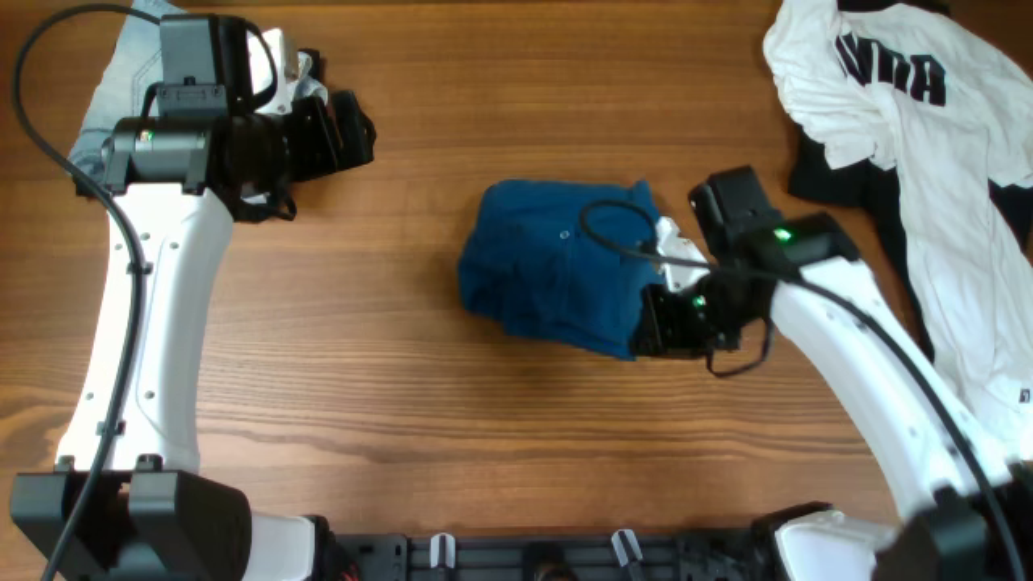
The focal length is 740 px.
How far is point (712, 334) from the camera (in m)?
0.691
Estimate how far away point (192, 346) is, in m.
0.458
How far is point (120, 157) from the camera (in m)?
0.472
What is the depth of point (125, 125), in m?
0.484
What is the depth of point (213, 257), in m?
0.488
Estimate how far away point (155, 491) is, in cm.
39.0
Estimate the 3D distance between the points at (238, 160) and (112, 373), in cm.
16.5
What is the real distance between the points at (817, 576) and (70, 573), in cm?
55.7
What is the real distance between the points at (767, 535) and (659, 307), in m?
0.239
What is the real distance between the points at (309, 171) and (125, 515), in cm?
32.1
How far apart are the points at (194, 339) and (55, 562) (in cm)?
14.5
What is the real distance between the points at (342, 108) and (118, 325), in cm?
30.3
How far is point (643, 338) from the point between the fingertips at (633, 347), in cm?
1.8
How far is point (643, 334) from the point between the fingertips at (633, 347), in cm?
2.5
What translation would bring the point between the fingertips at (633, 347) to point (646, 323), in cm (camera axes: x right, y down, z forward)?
0.8, -2.8, -3.3
